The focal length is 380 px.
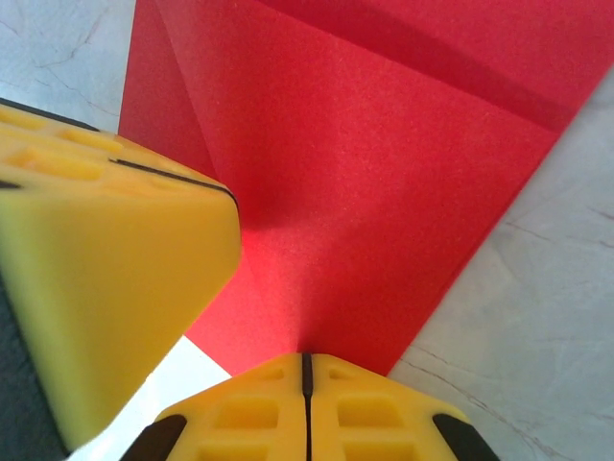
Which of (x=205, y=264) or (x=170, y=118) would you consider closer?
(x=205, y=264)

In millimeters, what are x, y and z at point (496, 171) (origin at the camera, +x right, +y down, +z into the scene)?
(31, -10, 61)

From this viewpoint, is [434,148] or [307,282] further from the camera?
[307,282]

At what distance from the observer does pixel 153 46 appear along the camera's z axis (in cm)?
8.9

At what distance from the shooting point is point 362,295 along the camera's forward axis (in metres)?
0.079

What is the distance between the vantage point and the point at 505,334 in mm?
67

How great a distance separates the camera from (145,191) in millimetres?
52

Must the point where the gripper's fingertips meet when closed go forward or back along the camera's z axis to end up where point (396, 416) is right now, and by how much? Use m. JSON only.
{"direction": "back", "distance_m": 0.029}

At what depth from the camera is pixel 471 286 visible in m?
0.068

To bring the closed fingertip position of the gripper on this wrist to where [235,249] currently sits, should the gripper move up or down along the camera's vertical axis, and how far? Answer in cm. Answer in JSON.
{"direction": "up", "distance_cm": 3.2}

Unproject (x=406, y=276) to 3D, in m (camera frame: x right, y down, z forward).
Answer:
(0.020, 0.009, 0.073)

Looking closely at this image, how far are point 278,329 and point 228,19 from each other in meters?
0.070

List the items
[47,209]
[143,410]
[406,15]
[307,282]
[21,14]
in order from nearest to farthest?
[47,209] → [406,15] → [307,282] → [21,14] → [143,410]

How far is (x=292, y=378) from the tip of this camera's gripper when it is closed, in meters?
0.019

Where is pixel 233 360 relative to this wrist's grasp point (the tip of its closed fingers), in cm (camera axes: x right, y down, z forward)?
(-2.1, 0.1, 1.2)

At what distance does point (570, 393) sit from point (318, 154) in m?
0.062

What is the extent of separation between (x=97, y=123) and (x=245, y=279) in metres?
0.063

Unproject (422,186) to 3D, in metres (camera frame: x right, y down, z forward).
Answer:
(0.021, -0.008, 0.067)

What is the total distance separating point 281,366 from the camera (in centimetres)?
8.1

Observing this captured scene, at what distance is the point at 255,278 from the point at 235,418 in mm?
33

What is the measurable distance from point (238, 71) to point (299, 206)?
0.031m

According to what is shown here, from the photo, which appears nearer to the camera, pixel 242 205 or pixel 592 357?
pixel 592 357

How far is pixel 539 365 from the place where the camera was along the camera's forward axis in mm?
65

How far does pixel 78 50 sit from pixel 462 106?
4.01 inches

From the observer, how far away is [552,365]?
6.4 cm

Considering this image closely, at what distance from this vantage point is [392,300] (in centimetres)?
7.5

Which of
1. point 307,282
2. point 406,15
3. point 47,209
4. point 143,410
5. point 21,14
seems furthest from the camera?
point 143,410
